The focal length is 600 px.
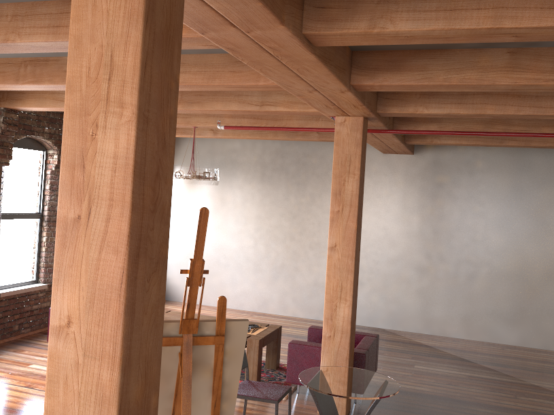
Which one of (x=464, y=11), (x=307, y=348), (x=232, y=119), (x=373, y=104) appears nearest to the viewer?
(x=464, y=11)

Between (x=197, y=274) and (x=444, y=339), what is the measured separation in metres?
8.18

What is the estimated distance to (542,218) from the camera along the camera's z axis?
998 cm

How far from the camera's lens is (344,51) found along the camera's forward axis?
175 inches

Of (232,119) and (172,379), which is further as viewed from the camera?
(232,119)

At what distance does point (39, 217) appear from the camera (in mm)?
8865

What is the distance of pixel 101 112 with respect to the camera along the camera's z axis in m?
2.00

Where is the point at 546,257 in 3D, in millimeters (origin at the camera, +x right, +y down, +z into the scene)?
(4372, 813, 9967)

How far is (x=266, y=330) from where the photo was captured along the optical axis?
24.6ft

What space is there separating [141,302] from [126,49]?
2.83ft

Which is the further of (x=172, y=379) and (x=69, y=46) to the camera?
(x=172, y=379)

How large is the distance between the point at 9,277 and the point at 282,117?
4.42 meters

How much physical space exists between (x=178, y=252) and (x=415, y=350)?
197 inches

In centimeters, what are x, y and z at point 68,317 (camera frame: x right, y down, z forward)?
(-71, 37, 204)

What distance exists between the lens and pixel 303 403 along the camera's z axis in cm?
657

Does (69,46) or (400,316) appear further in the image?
(400,316)

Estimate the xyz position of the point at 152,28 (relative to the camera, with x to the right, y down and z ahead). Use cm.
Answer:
(-42, -61, 202)

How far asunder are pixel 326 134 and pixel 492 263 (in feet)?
11.9

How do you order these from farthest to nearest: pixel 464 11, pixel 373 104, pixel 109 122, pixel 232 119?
1. pixel 232 119
2. pixel 373 104
3. pixel 464 11
4. pixel 109 122

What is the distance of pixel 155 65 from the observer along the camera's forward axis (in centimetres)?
205

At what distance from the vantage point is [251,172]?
11.5 meters

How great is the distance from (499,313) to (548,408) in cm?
326

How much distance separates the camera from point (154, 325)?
2.18m
